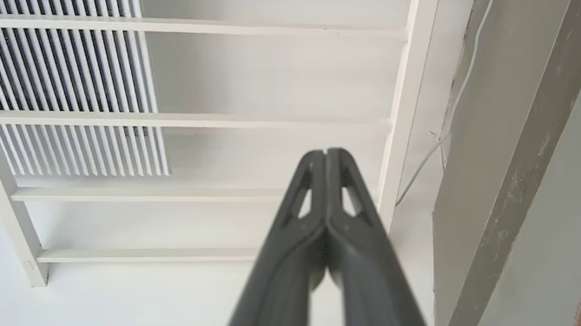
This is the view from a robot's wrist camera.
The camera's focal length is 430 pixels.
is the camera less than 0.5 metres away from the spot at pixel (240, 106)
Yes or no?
no
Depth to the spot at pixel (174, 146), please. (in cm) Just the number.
121
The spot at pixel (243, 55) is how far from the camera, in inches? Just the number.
41
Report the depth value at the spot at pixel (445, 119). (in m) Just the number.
1.10
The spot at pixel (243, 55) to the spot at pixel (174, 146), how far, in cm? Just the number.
34
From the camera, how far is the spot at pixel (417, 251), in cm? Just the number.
117
